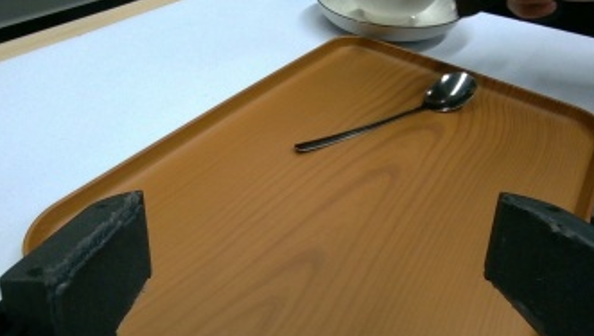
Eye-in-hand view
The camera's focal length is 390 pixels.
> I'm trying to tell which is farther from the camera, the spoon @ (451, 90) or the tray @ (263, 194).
the spoon
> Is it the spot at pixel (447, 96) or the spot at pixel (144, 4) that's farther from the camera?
the spot at pixel (144, 4)
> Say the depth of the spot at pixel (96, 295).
67 millimetres
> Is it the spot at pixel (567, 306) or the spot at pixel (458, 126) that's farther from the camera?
the spot at pixel (458, 126)
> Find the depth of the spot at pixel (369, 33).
445 millimetres
